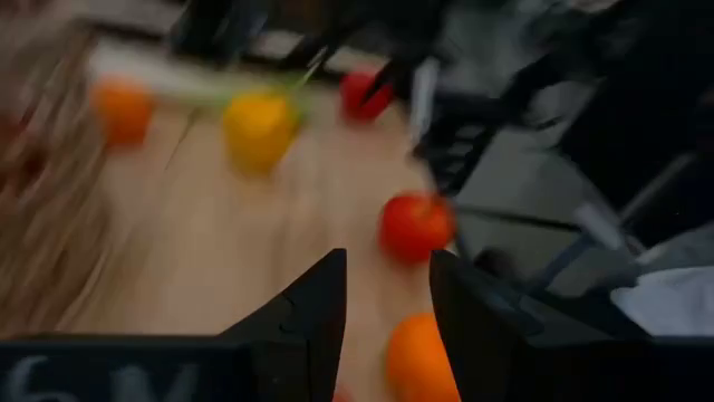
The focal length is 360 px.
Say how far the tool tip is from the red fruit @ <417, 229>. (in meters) 0.254 meters
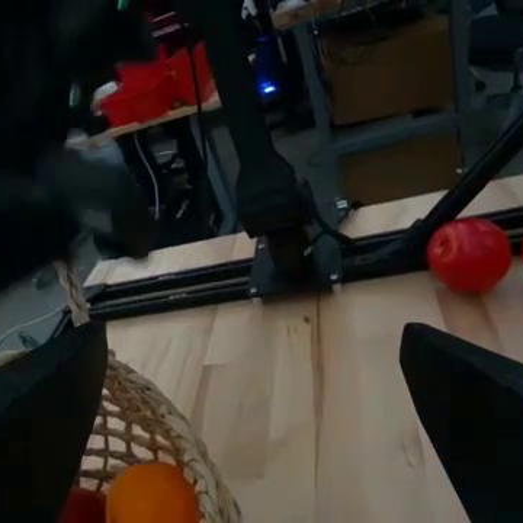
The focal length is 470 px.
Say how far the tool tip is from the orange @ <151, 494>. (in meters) 0.254 meters
